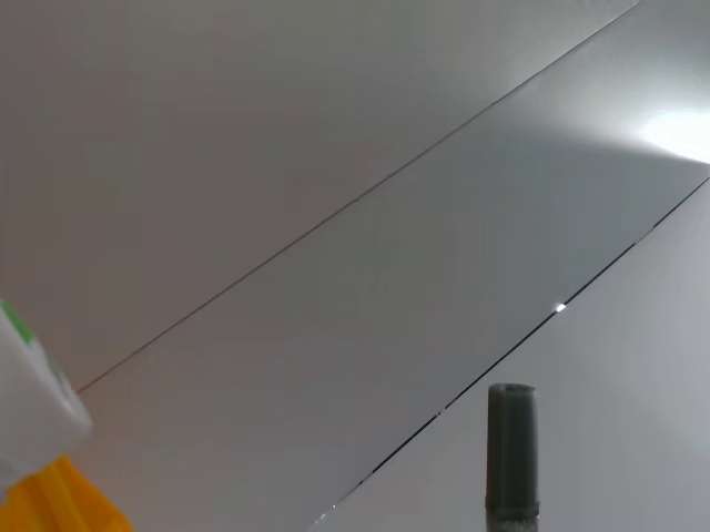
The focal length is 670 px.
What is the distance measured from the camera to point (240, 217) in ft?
1.689

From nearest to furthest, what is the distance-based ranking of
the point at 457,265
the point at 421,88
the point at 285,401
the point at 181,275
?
1. the point at 181,275
2. the point at 421,88
3. the point at 285,401
4. the point at 457,265

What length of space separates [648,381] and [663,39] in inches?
17.22

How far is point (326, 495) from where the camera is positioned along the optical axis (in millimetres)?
815

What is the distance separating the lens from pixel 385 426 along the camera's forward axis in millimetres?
828

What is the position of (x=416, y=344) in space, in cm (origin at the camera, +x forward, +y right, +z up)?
(78.2, 8.0, -8.8)

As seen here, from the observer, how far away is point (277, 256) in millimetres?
563

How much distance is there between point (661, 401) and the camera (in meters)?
0.890

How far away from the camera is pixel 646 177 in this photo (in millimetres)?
972

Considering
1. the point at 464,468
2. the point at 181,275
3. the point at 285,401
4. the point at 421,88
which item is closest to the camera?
the point at 181,275

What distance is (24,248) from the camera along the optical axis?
1.358ft

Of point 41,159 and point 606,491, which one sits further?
point 606,491

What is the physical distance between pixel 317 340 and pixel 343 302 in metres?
0.045

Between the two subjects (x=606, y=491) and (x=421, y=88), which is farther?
(x=606, y=491)

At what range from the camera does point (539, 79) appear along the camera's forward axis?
0.684 meters

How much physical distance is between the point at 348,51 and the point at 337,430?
1.404 ft

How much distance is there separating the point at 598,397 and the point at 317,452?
0.396m

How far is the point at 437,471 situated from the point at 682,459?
29.8 cm

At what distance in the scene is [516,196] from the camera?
2.510 feet

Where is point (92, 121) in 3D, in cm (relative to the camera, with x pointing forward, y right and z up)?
(40.1, -15.0, 8.7)

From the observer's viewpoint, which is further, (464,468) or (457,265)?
(464,468)

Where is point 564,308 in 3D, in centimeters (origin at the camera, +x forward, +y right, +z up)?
(100.6, 32.1, -5.9)

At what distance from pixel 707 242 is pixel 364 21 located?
2.639 feet
